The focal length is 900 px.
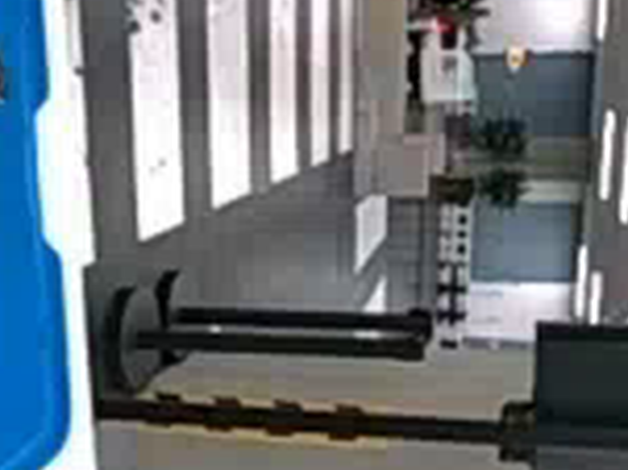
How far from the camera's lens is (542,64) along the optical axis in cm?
1113.5

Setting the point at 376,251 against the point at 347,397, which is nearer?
the point at 347,397

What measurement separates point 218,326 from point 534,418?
1.499 m

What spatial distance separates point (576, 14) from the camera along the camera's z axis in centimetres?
1099.1

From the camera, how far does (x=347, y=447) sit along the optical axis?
2603 millimetres

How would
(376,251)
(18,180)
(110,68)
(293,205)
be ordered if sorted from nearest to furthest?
(18,180), (110,68), (293,205), (376,251)

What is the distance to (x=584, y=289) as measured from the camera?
10.606 meters

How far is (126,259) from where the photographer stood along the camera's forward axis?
8.896 ft

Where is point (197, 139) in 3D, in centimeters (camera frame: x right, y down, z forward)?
(-42.2, -33.9, 332.8)

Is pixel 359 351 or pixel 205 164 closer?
pixel 359 351

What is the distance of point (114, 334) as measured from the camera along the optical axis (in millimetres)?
2618

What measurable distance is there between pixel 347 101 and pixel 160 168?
3514 mm

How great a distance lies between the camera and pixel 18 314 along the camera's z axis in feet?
1.686

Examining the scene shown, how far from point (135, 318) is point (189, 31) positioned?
3.520 ft

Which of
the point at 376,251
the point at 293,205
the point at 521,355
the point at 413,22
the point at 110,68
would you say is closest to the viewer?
the point at 110,68

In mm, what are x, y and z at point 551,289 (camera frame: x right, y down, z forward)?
(2817, 661, 10675)

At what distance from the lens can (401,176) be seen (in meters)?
7.501

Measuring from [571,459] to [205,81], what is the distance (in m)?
2.095

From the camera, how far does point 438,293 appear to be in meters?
10.695

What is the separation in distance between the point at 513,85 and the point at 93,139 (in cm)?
939.3

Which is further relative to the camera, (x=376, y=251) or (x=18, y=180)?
(x=376, y=251)

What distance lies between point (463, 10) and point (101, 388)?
841.0 centimetres

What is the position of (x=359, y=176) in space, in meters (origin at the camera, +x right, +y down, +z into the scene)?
(0.352, -0.430, 7.004)
